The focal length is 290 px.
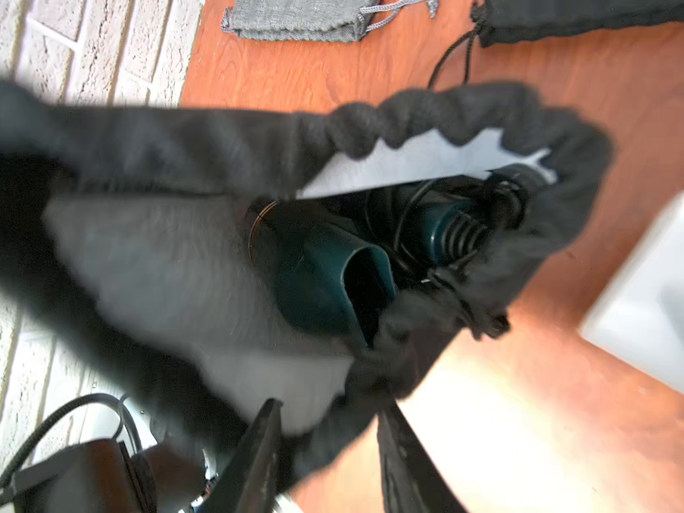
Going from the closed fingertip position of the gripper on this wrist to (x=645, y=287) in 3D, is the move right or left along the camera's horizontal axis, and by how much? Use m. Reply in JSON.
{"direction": "right", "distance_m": 0.126}

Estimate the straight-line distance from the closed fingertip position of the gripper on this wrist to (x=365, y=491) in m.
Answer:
0.165

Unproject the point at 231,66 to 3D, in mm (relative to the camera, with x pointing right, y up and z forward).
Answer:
(-132, 211, 335)

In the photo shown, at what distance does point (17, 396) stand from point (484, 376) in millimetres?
641

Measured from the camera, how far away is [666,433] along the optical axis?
14.6cm

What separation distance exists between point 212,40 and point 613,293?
0.455 metres

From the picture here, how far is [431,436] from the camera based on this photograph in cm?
19.7

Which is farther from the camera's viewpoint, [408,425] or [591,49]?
[591,49]

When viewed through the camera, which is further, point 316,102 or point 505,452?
point 316,102

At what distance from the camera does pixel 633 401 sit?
0.153 metres

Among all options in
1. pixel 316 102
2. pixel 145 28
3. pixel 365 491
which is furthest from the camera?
pixel 145 28

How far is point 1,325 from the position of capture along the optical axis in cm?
38.1

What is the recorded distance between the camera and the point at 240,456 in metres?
0.065

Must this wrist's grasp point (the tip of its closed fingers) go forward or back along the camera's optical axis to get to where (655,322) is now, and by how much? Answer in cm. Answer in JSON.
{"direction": "forward", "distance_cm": 2.4}

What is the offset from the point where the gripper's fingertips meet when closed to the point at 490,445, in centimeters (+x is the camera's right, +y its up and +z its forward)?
(9.4, -5.8, 8.5)

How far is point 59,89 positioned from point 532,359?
59.4 centimetres

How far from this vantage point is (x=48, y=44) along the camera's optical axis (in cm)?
35.1

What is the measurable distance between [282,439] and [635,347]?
146mm

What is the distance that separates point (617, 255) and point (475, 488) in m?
0.150

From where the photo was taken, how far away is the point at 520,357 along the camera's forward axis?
177mm

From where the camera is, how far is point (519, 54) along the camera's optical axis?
0.610 feet

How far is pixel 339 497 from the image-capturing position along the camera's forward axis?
0.224 meters

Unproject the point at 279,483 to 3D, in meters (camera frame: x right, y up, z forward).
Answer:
(-0.020, -0.067, 0.092)

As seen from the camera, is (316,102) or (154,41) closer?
(316,102)

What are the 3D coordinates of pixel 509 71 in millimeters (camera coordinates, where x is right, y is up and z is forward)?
(107, 111, 188)

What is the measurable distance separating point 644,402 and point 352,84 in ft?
0.880

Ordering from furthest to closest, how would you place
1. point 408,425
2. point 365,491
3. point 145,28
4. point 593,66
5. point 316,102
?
point 145,28 > point 316,102 > point 365,491 > point 593,66 > point 408,425
